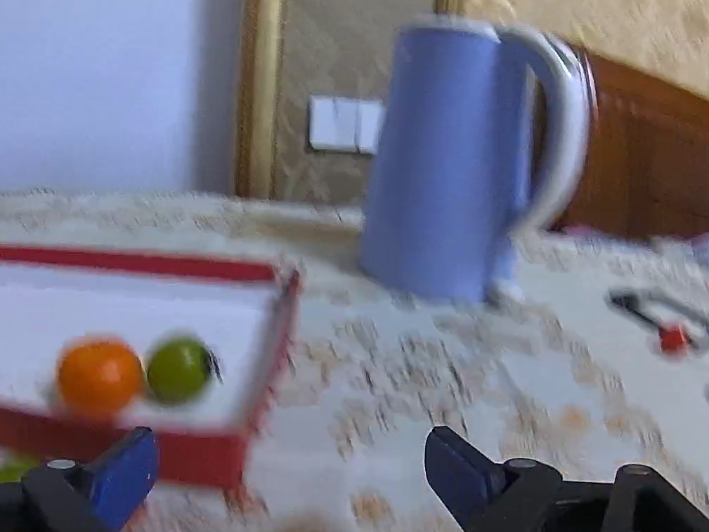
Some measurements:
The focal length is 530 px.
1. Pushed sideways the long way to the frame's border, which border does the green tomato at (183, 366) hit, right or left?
right
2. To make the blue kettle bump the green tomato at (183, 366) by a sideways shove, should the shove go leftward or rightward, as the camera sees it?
leftward
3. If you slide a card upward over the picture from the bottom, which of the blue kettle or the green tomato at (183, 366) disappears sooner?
the green tomato
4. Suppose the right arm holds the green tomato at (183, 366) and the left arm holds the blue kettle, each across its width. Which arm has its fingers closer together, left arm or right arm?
right arm
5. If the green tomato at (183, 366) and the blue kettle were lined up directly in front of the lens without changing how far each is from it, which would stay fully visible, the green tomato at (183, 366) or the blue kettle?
the green tomato
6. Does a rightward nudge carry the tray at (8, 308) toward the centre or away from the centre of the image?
toward the centre
